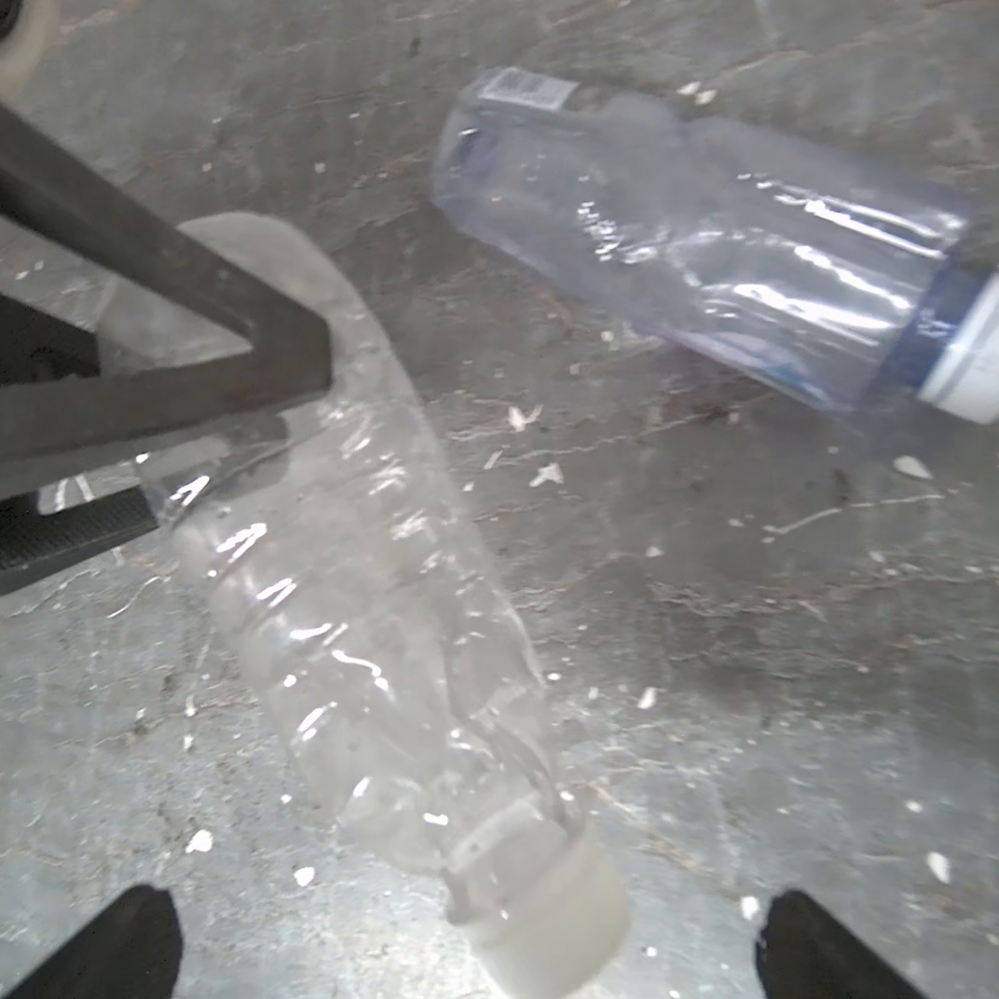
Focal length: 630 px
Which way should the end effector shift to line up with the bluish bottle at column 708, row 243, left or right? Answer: Right
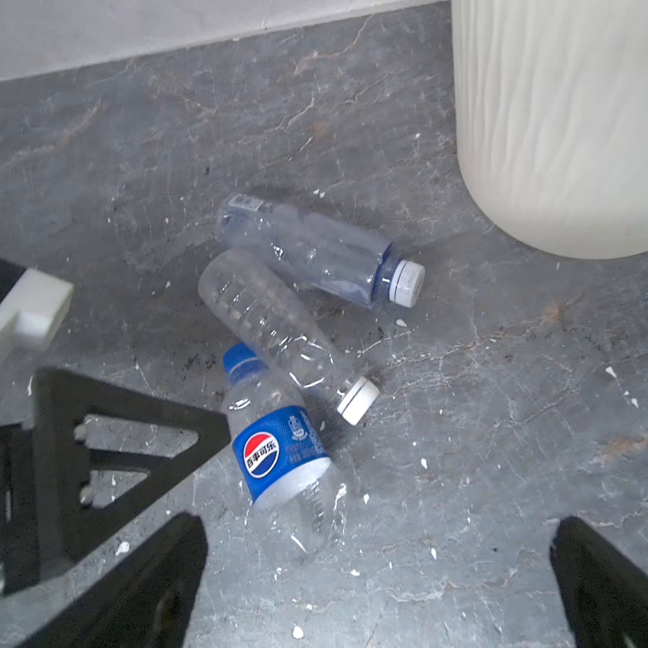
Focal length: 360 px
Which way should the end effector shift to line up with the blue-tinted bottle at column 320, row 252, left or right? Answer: Left
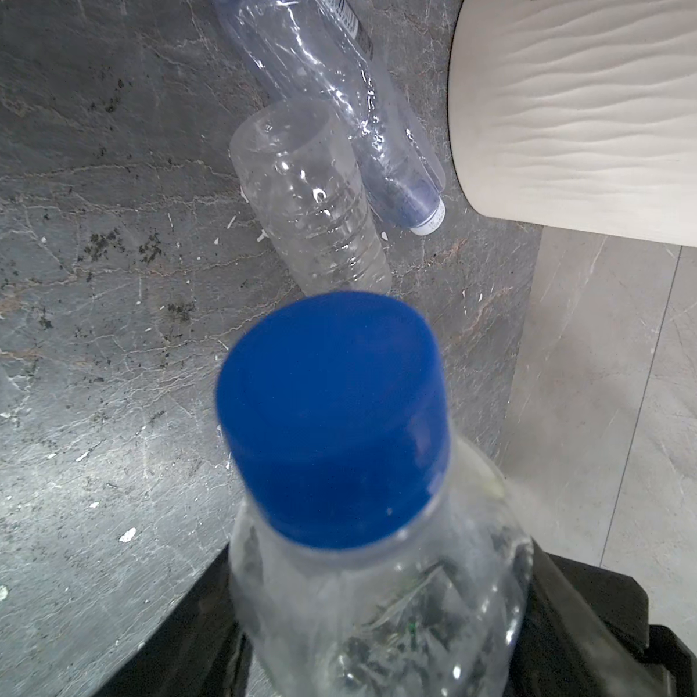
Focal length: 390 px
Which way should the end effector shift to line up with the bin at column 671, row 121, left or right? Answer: Right
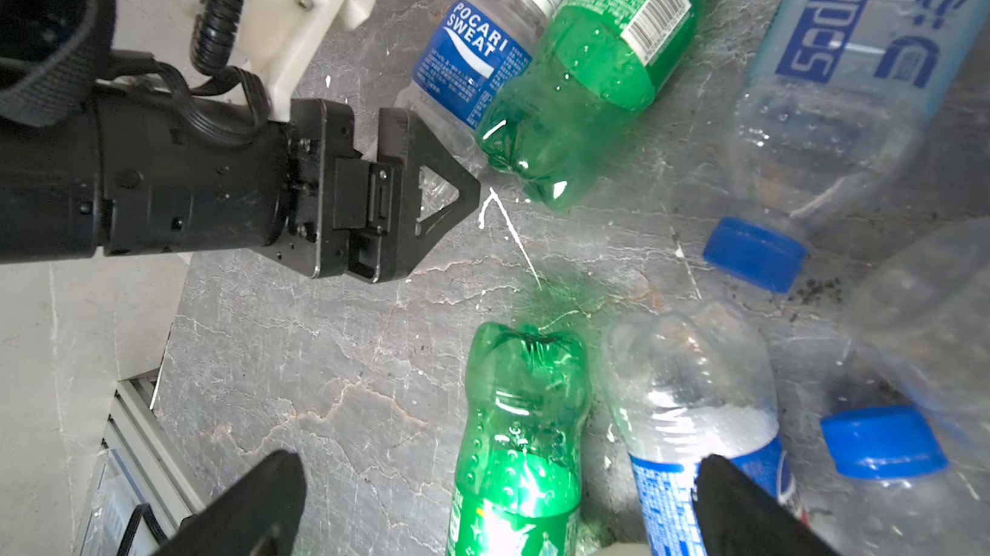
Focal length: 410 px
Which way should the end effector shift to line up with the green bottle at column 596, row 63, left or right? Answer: Right
